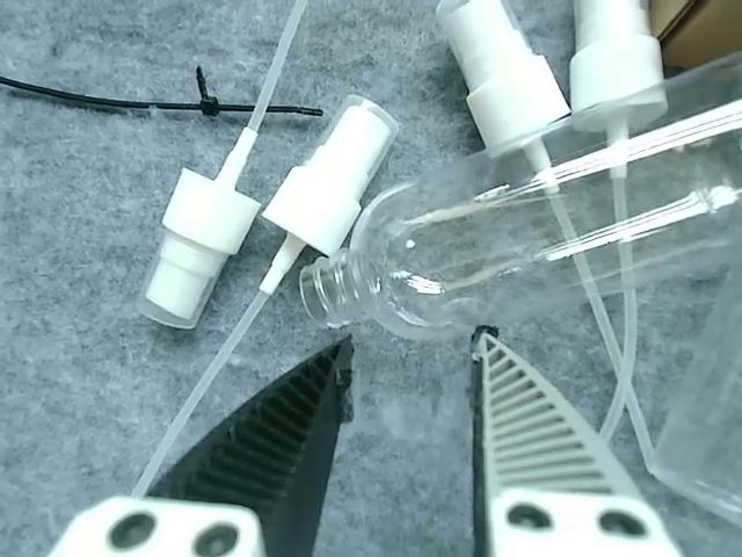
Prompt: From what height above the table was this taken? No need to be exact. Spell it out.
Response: fifteen centimetres

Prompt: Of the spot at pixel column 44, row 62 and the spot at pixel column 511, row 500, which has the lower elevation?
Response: the spot at pixel column 44, row 62

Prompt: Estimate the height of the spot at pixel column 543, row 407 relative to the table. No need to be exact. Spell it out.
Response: five centimetres

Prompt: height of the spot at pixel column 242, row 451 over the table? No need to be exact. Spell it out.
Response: six centimetres

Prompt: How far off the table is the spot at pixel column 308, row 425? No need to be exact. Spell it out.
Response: five centimetres

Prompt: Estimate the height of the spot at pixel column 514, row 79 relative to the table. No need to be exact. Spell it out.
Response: two centimetres

